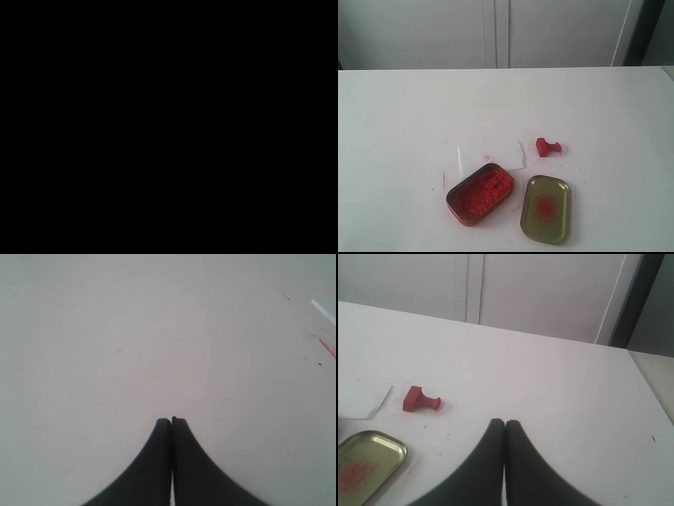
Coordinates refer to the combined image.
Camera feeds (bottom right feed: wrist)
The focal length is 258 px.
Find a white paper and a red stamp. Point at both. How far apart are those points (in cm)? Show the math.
White paper: at (361, 401), depth ≈ 43.0 cm
Red stamp: at (419, 400), depth ≈ 42.7 cm
Difference in the image plane ≈ 9.6 cm
Depth difference = 43.0 − 42.7 = 0.3 cm
Straight-line distance = √(difference in the image plane² + depth difference²) = √(9.6² + 0.3²) = 9.6 cm
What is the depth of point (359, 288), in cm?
89.0
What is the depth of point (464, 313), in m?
0.869
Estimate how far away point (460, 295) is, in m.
0.844
